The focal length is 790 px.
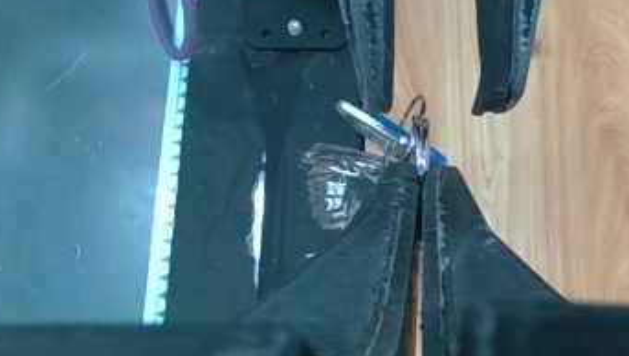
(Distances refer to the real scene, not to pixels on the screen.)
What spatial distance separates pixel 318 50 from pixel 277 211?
0.371ft

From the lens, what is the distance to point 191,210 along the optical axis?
517 mm

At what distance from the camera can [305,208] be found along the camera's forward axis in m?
0.510

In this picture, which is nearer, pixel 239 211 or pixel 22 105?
pixel 239 211

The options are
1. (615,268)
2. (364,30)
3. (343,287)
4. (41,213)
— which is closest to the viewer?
(343,287)

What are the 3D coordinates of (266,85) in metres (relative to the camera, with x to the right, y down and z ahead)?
(-0.030, -0.063, 0.533)

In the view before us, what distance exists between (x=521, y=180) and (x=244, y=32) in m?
0.213

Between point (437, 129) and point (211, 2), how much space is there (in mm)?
181

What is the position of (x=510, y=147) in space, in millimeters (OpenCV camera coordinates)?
(130, -20, 509)

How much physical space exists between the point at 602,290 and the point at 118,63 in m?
0.352

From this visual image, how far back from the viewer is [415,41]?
0.535 meters

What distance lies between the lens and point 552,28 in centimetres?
52.7

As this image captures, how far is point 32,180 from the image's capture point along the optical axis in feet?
1.753

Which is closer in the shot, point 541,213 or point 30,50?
point 541,213

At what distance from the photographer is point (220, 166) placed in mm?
522

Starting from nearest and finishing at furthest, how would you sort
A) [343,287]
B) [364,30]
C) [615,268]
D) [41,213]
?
1. [343,287]
2. [364,30]
3. [615,268]
4. [41,213]

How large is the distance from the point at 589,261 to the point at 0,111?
397 millimetres

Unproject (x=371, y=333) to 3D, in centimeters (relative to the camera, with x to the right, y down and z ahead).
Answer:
(0.6, 1.4, 7.6)

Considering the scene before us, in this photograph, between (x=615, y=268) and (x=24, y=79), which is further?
(x=24, y=79)

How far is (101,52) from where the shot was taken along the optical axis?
55.3 centimetres

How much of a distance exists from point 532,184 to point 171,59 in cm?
25.7

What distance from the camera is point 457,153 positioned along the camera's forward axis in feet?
1.680

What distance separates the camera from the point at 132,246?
0.516m
